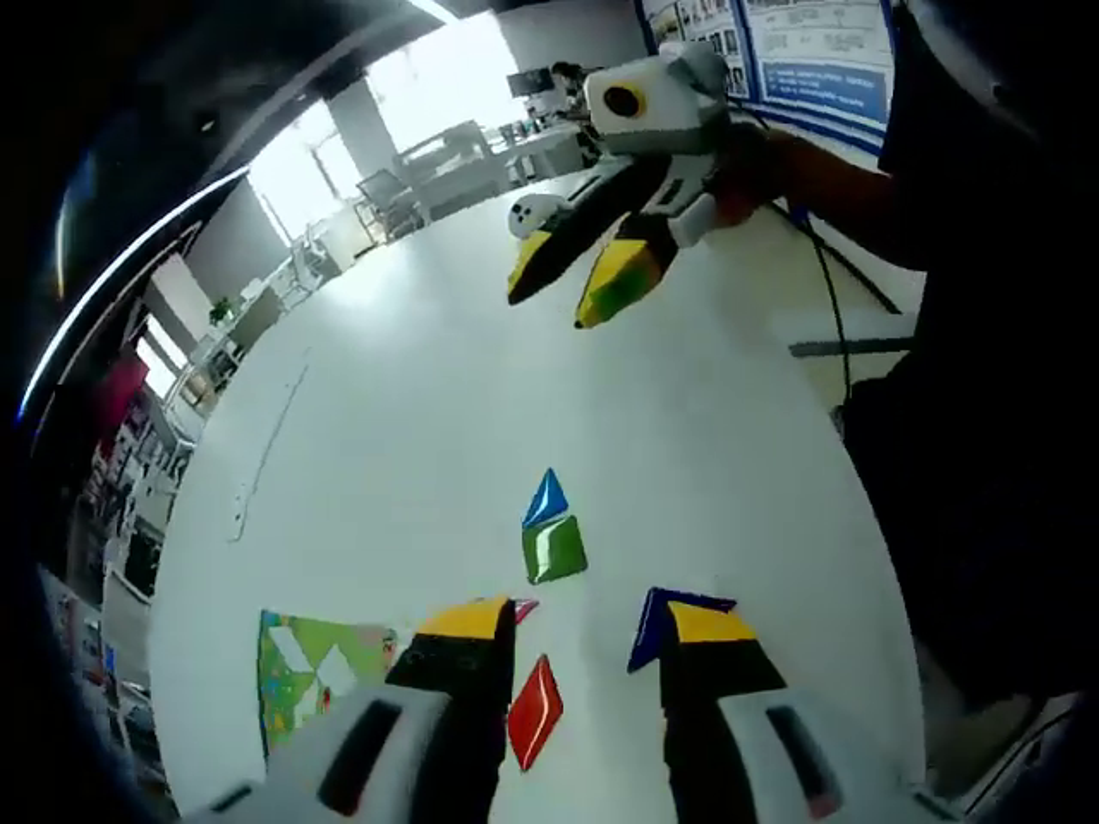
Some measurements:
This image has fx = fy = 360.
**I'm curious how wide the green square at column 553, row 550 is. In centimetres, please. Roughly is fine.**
Something like 3 centimetres.

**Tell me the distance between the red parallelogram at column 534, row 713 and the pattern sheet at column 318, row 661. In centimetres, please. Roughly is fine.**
Around 14 centimetres, point to point.

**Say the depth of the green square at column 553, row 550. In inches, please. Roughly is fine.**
The depth is 7 inches.

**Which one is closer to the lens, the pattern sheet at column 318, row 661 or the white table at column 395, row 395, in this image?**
Closer: the pattern sheet

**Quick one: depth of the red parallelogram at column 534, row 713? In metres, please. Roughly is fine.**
Roughly 0.14 metres.

